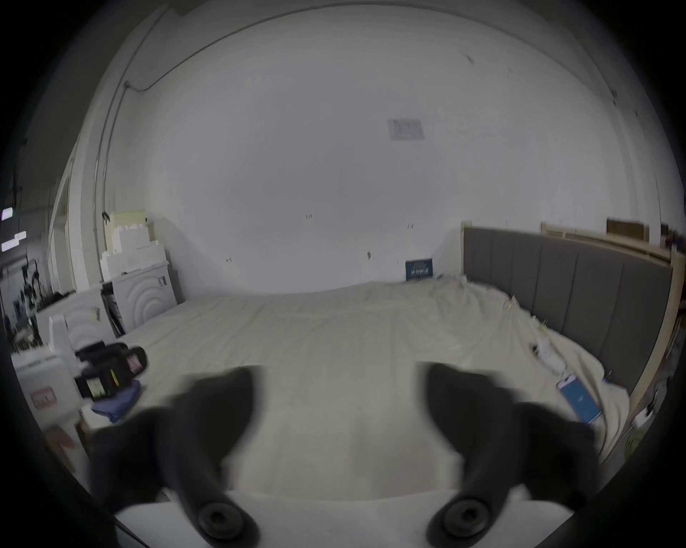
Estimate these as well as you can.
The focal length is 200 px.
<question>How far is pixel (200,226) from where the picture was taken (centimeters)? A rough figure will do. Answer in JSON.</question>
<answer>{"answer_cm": 126}</answer>
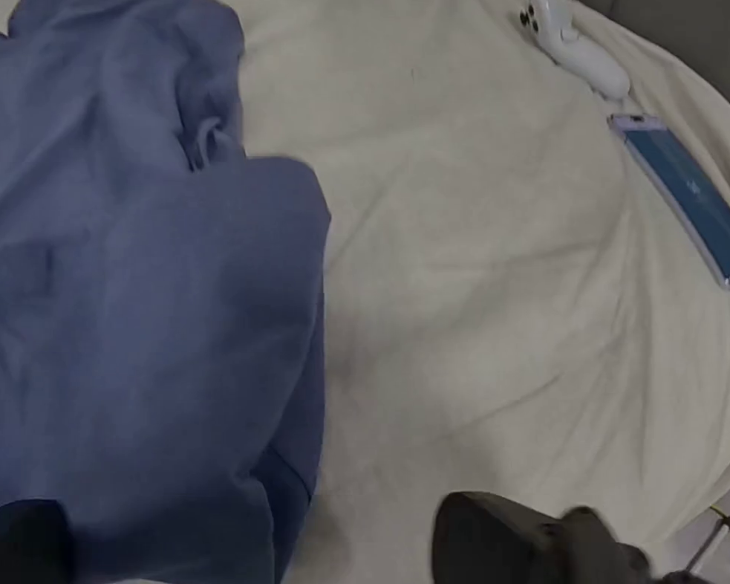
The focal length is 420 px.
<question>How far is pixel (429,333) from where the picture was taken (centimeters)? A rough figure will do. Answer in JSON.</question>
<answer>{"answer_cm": 16}</answer>
